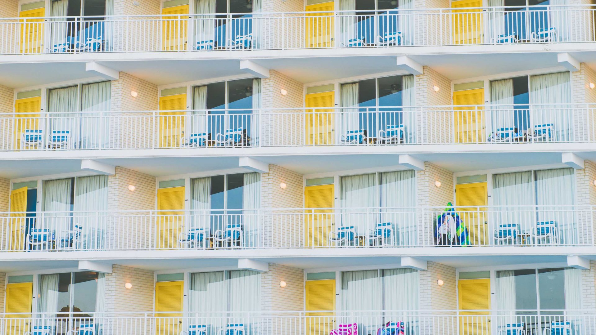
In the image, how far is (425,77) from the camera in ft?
88.9

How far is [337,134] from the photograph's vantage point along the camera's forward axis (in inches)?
1101

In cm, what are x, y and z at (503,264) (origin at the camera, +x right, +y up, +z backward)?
(488, -229, -2609)

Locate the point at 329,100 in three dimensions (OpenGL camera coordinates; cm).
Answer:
(83, 174, -2855)

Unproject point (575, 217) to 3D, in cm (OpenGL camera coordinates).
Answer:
(644, -116, -2555)

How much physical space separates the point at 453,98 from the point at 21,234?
11728 mm

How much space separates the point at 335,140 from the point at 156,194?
4.96 m

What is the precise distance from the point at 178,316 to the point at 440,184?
7441 mm

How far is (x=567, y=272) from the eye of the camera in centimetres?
2564

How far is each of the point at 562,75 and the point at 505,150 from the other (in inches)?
110

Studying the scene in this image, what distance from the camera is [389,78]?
27969mm

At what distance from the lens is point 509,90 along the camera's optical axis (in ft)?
89.7

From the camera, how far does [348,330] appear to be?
25.8 meters

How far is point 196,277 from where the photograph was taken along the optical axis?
92.6 feet

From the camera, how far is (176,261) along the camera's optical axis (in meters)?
26.8

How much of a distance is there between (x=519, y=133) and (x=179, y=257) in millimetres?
8711

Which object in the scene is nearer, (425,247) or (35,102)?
(425,247)

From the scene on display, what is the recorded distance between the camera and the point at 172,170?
93.0 ft

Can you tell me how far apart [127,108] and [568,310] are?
12135 millimetres
